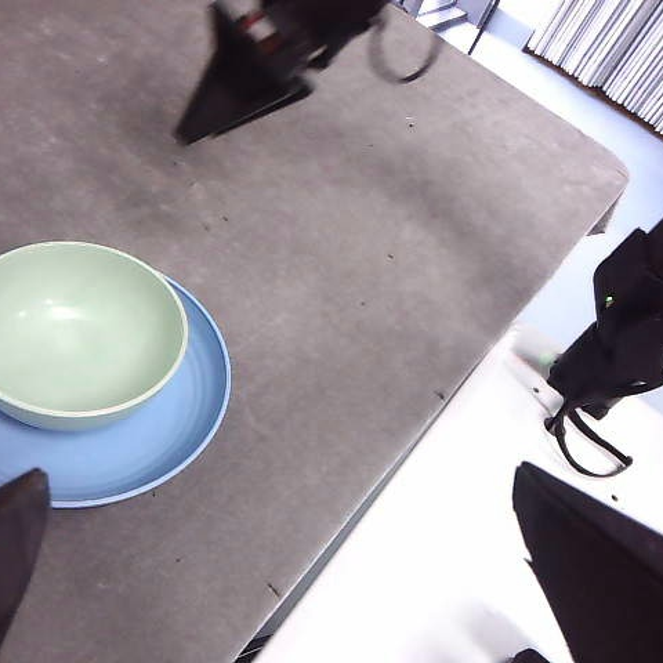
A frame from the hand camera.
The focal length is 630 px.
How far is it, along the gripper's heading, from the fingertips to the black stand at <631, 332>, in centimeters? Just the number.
34.5
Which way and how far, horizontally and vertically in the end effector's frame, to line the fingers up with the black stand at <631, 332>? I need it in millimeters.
264 right; 97 down
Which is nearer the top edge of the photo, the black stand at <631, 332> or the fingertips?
the black stand at <631, 332>
